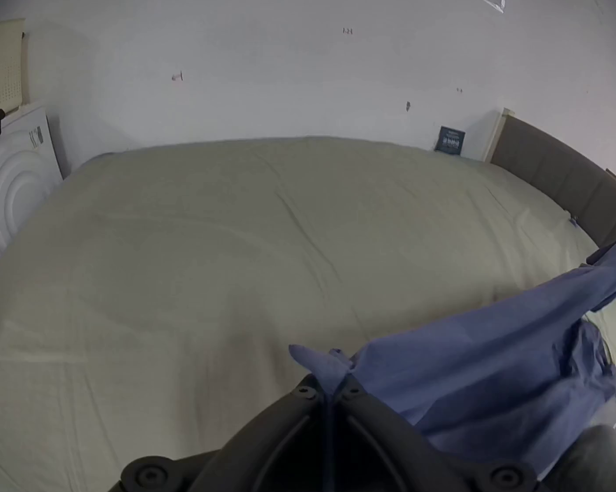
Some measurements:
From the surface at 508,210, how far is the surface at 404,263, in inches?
21.9 in
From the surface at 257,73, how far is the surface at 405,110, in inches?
26.4 in
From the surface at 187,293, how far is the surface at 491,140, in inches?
62.2 in
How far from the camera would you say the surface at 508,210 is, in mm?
625 mm
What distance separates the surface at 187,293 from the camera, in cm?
31.1 cm
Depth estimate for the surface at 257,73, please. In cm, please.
83.0 cm
